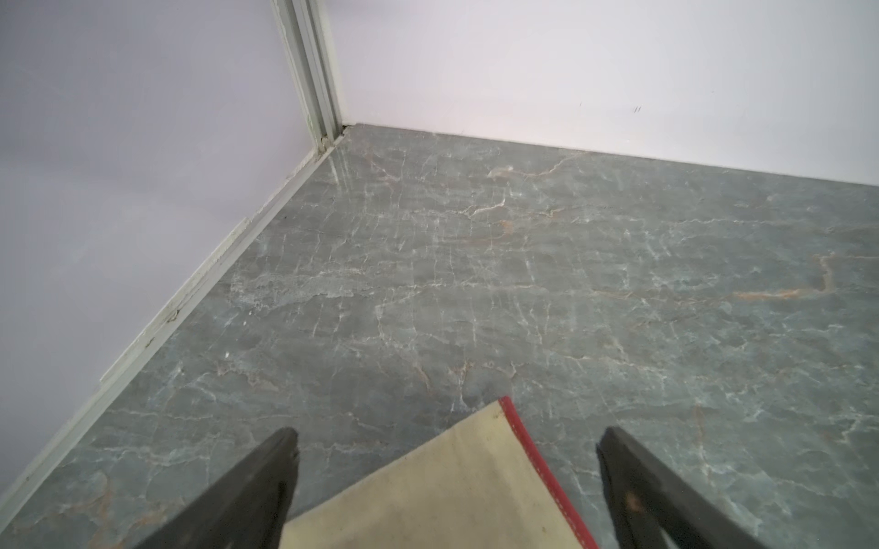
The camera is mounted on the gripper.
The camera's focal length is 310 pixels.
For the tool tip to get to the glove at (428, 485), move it 0.008 m left, 0.070 m down and 0.029 m forward.
